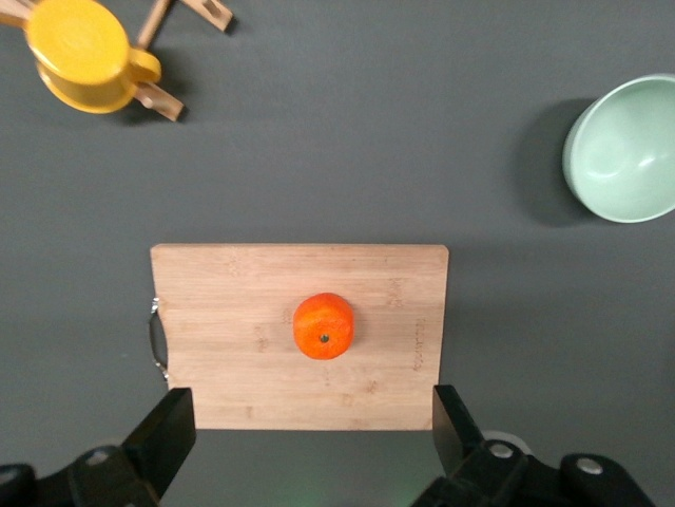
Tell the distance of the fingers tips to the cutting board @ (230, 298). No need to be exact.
33 centimeters
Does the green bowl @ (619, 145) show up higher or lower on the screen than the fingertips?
higher
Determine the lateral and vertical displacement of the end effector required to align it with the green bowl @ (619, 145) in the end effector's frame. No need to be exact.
30 centimeters to the right; 16 centimeters up
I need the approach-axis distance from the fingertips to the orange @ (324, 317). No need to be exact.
25 centimeters
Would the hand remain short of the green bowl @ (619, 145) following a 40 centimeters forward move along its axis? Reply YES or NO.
NO
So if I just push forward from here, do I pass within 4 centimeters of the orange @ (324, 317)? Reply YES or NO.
YES
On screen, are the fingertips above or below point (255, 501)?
above
